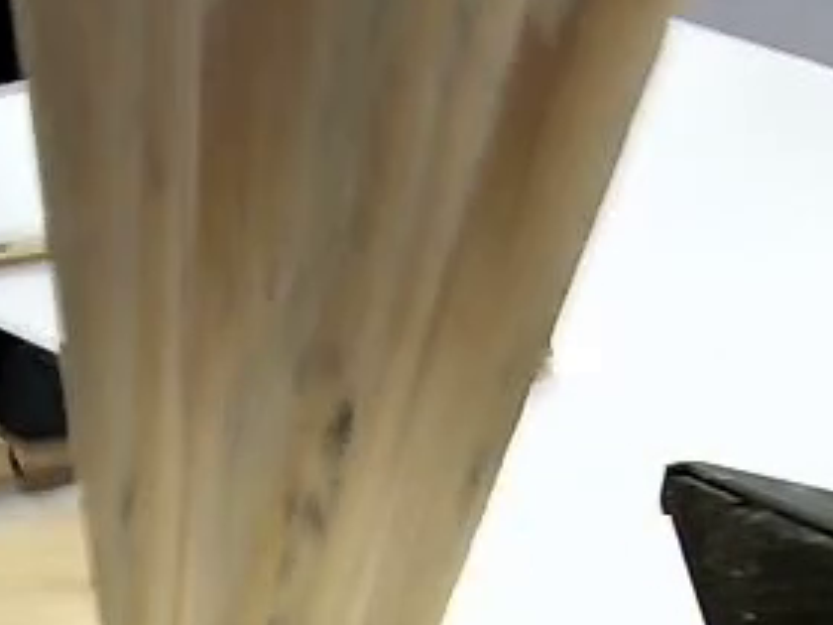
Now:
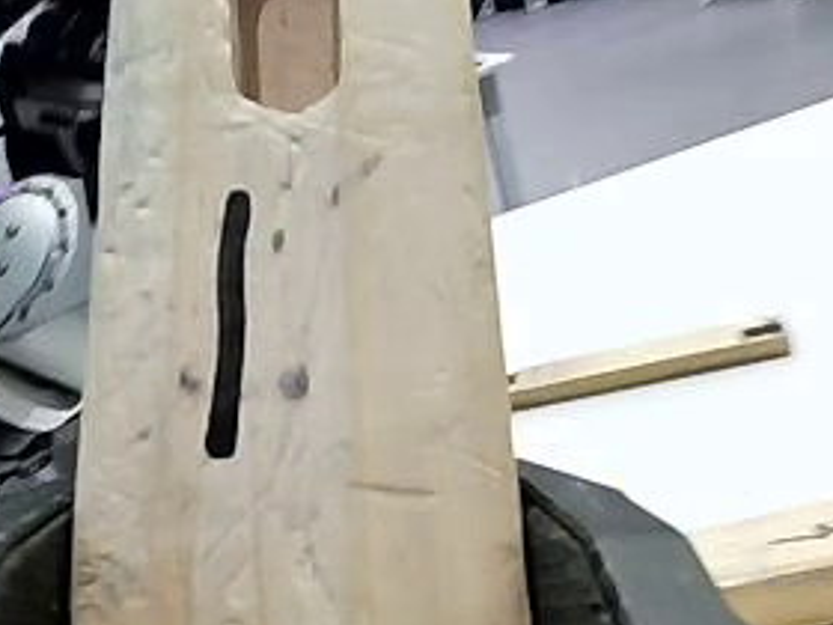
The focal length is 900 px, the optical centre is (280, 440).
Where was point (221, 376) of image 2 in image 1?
moved
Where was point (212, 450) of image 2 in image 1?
moved
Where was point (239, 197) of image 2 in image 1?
moved
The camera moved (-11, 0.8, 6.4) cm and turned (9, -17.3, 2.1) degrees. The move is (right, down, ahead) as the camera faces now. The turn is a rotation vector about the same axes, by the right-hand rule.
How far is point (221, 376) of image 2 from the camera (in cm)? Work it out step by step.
In image 1: it moved, so can't triangulate
Depth ≈ 8.4 cm
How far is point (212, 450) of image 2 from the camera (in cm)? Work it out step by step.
In image 1: it moved, so can't triangulate
Depth ≈ 8.2 cm
